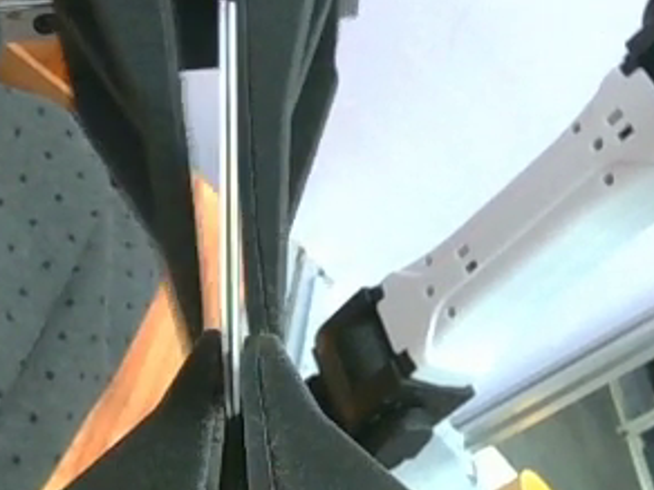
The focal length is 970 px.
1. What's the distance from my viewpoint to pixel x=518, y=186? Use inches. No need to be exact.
20
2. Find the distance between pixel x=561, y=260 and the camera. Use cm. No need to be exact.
49
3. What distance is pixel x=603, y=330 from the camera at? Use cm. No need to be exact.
92
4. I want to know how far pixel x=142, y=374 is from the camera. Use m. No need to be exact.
0.58
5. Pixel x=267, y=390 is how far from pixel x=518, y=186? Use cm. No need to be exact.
40
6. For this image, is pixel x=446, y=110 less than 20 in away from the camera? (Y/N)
N
